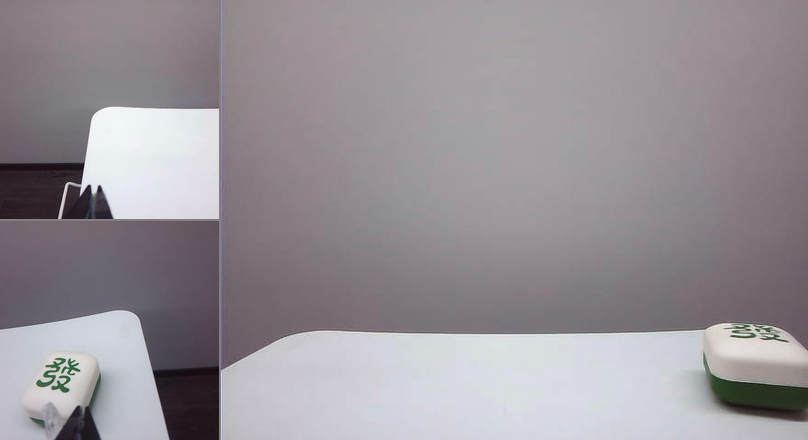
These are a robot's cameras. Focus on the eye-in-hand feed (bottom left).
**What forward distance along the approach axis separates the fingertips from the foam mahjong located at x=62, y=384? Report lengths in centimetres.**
About 12.6 centimetres, forward only.

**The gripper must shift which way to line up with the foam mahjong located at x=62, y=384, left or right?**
Left, no doubt.

